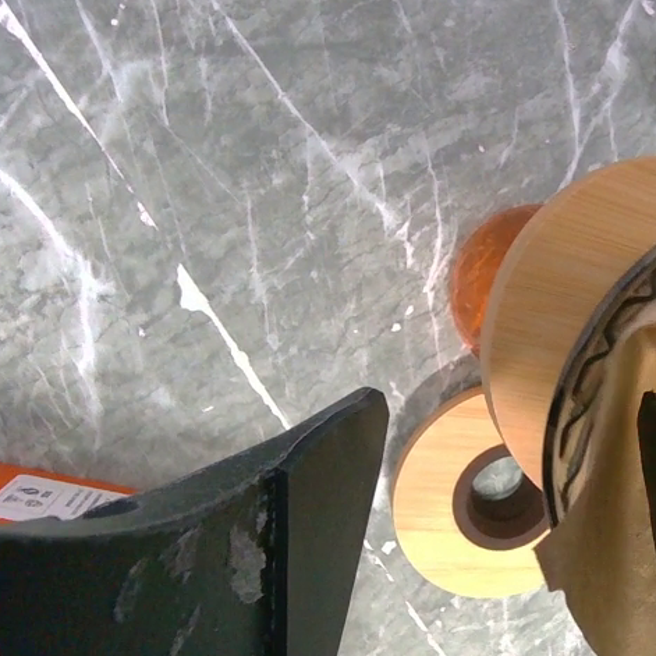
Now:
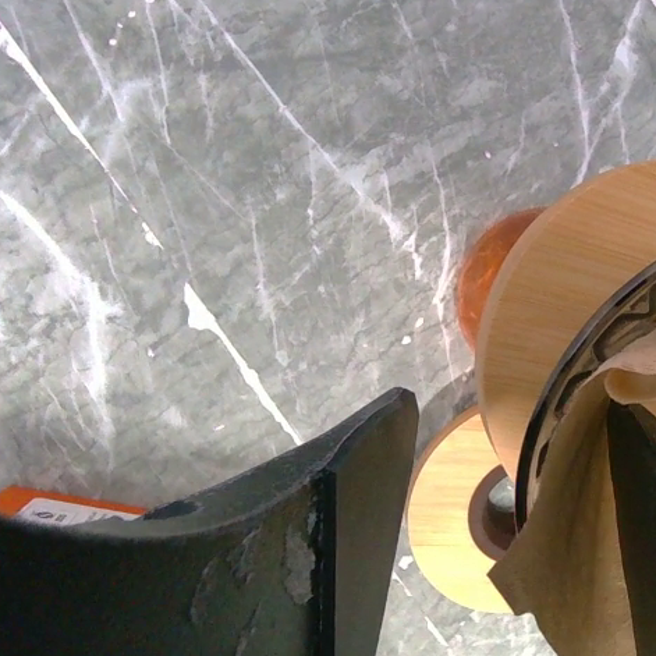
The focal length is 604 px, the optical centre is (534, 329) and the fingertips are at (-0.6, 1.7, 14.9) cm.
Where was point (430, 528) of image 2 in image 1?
[415, 513]
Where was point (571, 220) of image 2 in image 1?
[573, 212]
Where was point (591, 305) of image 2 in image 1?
[593, 292]
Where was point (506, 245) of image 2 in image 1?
[502, 237]
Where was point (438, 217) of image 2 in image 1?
[430, 208]
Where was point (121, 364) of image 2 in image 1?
[112, 342]
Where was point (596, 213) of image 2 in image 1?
[597, 205]
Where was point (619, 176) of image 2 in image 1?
[617, 170]
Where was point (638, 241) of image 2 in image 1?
[637, 233]
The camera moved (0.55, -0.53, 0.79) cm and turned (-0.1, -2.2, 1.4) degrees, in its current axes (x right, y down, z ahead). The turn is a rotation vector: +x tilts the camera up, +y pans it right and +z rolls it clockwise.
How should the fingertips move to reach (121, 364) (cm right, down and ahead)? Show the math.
In image 1: (112, 342)
Lens distortion: small
With the camera's turn undone = (112, 342) rotated by (0.1, 2.2, -1.4) degrees = (146, 350)
Shift in x = 146 - 121 = 25 px
Pixels from centre = 146 - 534 = -388 px
Depth = (focal length * move right - pixels from centre * move ahead) / shift = (604 * 0.55 - (-388) * 0.79) / 25 = (332.2 - (-306.52)) / 25 = 638.72 / 25 = 25.5 cm
Right of the camera ~ -17.6 cm
Down from the camera ~ 1.5 cm
From the fingertips = (right, down, depth) - fingertips = (-17.6, 1.5, 25.5) - (-0.6, 1.7, 14.9) = (-17.0, -0.2, 10.6) cm
Between the fingers? no
